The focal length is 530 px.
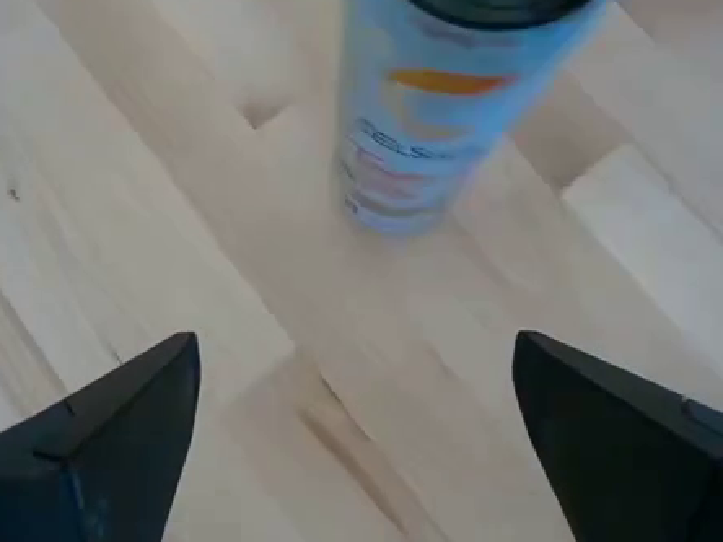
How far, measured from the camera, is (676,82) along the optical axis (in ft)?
0.887

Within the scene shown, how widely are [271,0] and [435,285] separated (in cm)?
16.8

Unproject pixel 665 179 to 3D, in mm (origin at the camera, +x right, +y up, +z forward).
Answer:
(143, 43, 261)

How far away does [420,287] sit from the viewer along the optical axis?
248 mm

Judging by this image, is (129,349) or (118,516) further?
(129,349)

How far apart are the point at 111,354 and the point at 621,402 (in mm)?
220

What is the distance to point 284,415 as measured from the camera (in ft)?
0.773

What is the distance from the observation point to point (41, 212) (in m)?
0.245

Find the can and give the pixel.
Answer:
(450, 90)

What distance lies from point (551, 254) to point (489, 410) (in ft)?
0.254

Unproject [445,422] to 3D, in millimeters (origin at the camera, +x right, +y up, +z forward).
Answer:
(37, -67, 238)

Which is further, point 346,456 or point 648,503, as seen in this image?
point 346,456

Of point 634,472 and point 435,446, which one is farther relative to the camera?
point 435,446

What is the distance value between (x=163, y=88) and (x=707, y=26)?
0.899ft

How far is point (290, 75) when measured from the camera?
0.860 ft

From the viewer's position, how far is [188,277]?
0.799 feet

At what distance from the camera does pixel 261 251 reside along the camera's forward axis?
0.810 feet

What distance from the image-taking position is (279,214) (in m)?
0.250
